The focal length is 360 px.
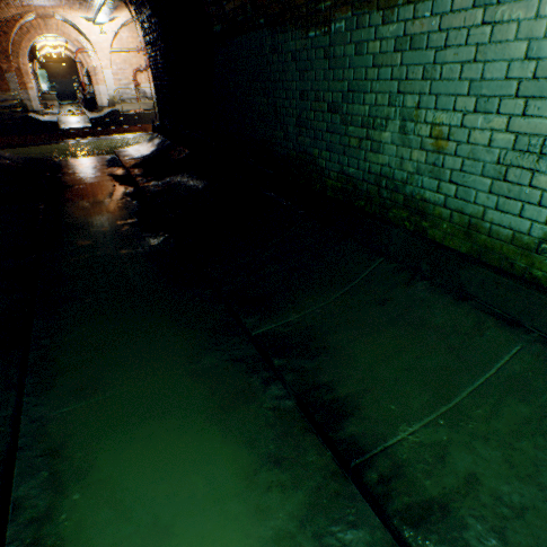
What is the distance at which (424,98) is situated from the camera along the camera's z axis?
106 inches

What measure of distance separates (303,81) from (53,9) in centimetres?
2051

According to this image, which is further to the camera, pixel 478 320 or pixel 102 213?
pixel 102 213

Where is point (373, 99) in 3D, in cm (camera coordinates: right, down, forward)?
(84, -145, 312)

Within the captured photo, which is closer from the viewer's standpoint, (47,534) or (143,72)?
(47,534)

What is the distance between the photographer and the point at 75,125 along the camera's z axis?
2064 centimetres

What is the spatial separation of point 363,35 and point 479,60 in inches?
44.6

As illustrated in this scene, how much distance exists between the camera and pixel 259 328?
9.50 ft

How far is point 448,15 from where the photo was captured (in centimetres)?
239

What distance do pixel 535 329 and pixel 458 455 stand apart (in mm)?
956

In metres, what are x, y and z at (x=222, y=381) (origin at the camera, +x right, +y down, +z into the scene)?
(-0.37, 0.79, 2.56)

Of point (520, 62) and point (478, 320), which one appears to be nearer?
point (520, 62)

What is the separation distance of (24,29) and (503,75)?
1000 inches

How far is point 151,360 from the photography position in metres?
2.77

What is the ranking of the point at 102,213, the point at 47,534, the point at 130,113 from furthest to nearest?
the point at 130,113 → the point at 102,213 → the point at 47,534

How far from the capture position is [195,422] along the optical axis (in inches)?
88.6

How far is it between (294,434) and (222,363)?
2.69 feet

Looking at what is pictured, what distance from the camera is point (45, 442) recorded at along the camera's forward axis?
2.14 m

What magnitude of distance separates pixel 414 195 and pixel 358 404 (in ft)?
5.72

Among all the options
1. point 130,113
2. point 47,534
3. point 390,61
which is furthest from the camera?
point 130,113

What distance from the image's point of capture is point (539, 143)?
2.09 meters

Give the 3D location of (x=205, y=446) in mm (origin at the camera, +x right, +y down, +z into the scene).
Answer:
(-405, 1033, 2100)

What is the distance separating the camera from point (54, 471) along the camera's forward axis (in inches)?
77.4
